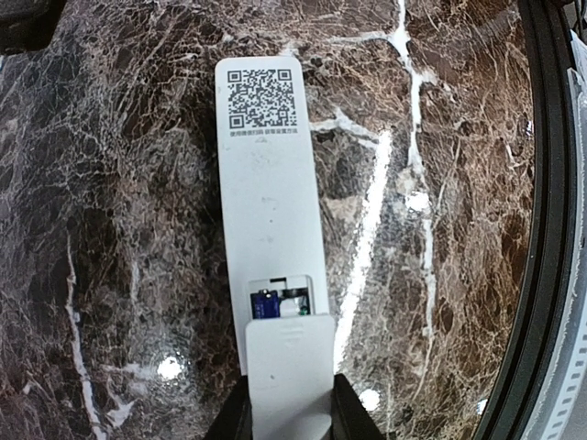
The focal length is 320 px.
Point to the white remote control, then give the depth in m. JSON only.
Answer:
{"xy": [266, 192], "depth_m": 0.111}

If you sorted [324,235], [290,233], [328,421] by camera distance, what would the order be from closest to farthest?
[328,421] → [290,233] → [324,235]

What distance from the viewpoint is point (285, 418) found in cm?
7.7

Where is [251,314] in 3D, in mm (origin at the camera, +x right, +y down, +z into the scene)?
(-12, 33, 108)

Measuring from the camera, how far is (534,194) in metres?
0.16

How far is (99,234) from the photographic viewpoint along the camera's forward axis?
121mm

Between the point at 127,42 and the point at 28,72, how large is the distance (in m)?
0.06

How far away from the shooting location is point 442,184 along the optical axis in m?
0.15

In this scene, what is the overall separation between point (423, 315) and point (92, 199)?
164 millimetres

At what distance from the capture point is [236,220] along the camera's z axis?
10.9 cm

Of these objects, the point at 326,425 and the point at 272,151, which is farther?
the point at 272,151

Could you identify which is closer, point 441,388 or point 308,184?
point 308,184

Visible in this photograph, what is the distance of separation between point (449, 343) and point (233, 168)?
0.448ft

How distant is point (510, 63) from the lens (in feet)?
0.53

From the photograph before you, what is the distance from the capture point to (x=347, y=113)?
0.14 m

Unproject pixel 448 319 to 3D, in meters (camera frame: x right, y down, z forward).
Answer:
(0.083, 0.050, 0.142)

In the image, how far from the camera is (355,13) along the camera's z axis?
0.480 feet

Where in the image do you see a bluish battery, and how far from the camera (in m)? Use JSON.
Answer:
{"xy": [266, 303], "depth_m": 0.109}

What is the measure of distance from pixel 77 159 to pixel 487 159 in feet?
0.70
